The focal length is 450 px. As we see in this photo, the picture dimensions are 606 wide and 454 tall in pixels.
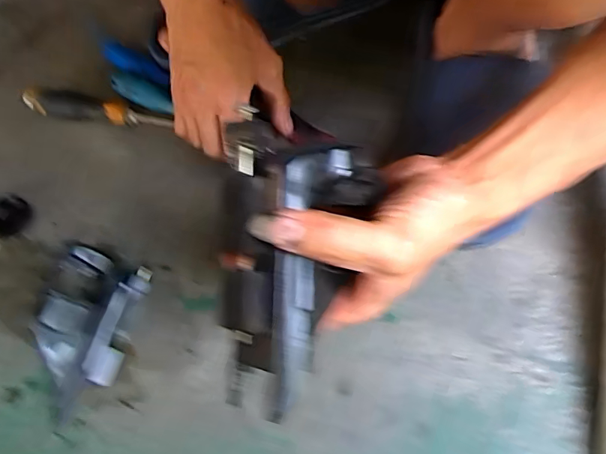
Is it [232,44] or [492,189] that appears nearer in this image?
[492,189]

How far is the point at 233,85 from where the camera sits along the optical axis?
1.117ft

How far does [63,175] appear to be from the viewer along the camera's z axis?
464 mm

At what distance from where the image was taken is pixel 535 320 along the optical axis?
385 mm

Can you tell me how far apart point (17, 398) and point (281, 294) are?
31.4 centimetres

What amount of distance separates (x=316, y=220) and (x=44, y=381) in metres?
0.321

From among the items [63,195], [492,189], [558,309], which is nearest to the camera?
[492,189]

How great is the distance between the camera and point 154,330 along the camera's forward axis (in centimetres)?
39.4

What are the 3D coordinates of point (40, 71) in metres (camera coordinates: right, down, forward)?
(-0.291, -0.173, 0.478)

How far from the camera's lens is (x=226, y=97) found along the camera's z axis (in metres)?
0.339

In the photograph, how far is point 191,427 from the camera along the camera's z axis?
364 mm

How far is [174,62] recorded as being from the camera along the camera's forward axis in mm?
350

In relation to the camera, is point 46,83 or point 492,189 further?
point 46,83

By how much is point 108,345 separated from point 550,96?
36.7 cm

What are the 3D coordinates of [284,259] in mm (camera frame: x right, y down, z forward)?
(-10, 17, 230)

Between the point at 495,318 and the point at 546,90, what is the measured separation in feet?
0.653

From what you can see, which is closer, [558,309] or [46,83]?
[558,309]

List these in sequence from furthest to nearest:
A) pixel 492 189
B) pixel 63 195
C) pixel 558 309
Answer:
pixel 63 195
pixel 558 309
pixel 492 189

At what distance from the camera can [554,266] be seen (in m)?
0.400

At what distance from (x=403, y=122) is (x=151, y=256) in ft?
0.913

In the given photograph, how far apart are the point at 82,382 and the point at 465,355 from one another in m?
0.317

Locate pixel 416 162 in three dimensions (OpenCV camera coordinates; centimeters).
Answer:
(6.9, -3.9, 27.6)

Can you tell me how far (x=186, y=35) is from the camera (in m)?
0.339
